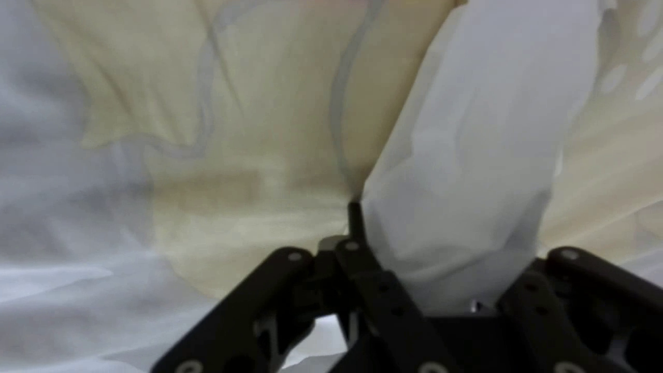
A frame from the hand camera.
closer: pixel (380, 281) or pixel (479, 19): Pixel (380, 281)
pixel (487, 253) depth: 12.3 cm
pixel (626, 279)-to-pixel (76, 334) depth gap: 5.1 cm
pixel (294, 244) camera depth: 16.6 cm
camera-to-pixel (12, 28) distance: 9.4 cm
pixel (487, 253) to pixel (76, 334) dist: 16.4 cm
